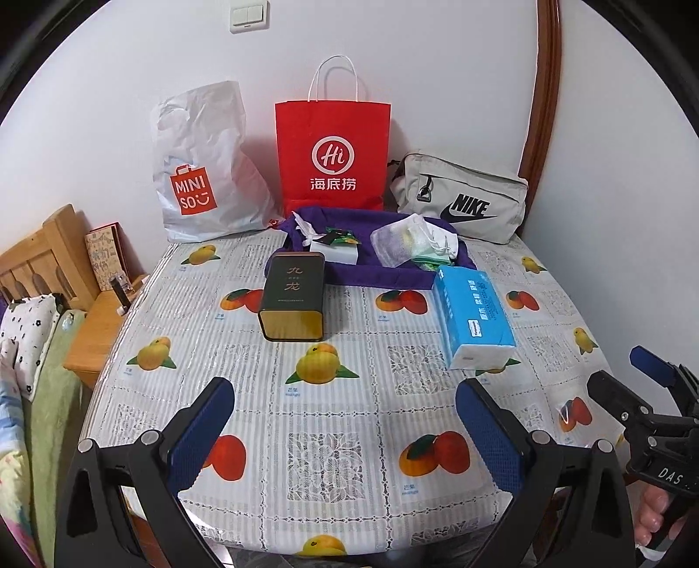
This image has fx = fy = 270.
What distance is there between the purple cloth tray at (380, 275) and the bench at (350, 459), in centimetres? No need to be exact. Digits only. 28
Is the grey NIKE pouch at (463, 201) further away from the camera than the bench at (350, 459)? yes
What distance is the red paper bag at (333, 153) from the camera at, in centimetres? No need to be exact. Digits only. 48
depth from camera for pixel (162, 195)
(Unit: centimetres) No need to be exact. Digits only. 43
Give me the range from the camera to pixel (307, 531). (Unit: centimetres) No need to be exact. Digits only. 19
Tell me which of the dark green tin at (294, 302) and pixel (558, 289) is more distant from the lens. pixel (558, 289)
